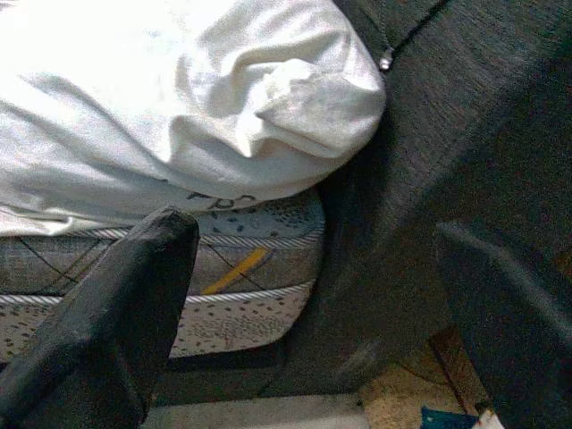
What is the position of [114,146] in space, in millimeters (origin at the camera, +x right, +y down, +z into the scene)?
(-118, -45, 249)

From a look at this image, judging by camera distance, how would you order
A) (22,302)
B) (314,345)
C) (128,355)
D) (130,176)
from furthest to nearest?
(314,345), (22,302), (130,176), (128,355)

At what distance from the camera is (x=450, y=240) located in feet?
0.308

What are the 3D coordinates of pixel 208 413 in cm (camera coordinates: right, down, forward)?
(-13.4, 34.4, 62.4)

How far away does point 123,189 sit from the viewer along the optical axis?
0.270 m

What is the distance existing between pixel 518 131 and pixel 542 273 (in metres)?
0.187

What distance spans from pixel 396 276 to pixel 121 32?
0.303 meters

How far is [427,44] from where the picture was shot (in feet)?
0.838

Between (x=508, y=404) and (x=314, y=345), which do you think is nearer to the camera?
(x=508, y=404)

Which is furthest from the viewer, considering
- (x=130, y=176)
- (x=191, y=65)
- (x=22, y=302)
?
(x=22, y=302)

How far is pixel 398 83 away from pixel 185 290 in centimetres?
25.2

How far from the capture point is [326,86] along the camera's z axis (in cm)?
24.1

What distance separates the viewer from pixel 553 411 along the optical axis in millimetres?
60

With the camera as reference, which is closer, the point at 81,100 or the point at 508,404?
the point at 508,404

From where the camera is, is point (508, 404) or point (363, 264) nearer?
point (508, 404)

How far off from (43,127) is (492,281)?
11.16 inches

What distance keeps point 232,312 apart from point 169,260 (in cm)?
33.1

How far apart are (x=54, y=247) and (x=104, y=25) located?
174mm

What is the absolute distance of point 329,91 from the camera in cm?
24.1

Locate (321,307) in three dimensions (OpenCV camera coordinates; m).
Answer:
(0.038, 0.105, 0.406)

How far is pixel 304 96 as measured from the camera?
229mm

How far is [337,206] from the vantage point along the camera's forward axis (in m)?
0.365

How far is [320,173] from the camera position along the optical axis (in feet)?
0.915
